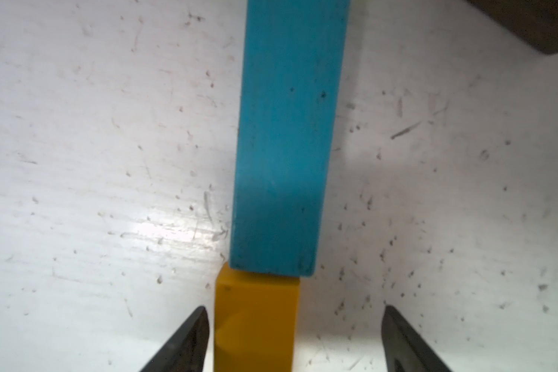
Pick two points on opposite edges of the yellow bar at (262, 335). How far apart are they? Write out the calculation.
Actual size ≈ 2.8 cm
Opposite edges: (214, 332), (294, 337)
Size in the image = √((294 − 214)² + (337 − 332)²) = 80 px
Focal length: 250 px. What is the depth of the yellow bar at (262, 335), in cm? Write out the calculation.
Distance = focal length × actual size ÷ size in the image = 250 × 2.8 ÷ 80 = 8.8 cm
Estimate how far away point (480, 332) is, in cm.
10.8
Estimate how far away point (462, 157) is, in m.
0.095
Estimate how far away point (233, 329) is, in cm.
8.7
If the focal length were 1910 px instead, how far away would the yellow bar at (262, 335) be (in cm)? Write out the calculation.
Distance = focal length × actual size ÷ size in the image = 1910 × 2.8 ÷ 80 = 66.8 cm
